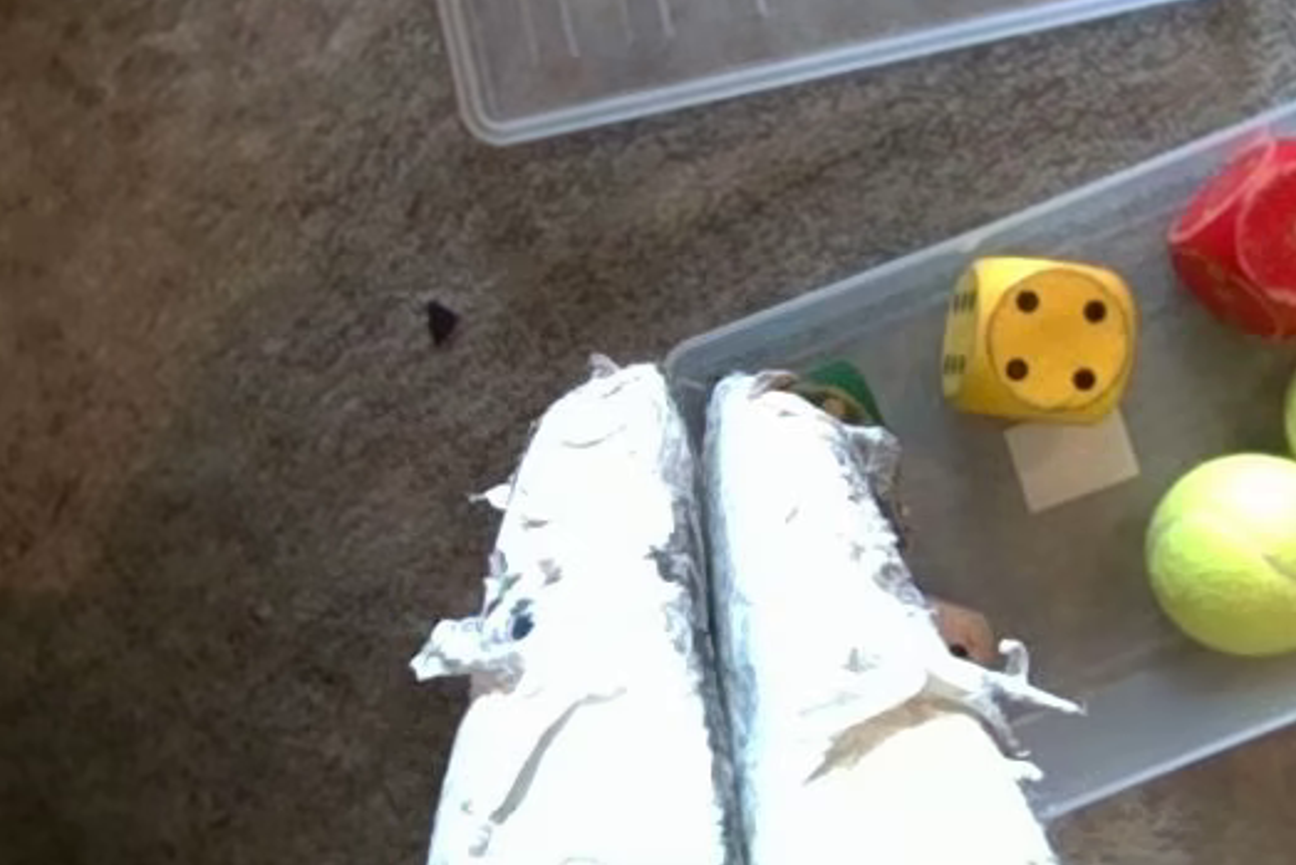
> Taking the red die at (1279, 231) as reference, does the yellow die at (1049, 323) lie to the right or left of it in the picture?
Left.
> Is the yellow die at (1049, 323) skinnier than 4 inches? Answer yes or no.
Yes.
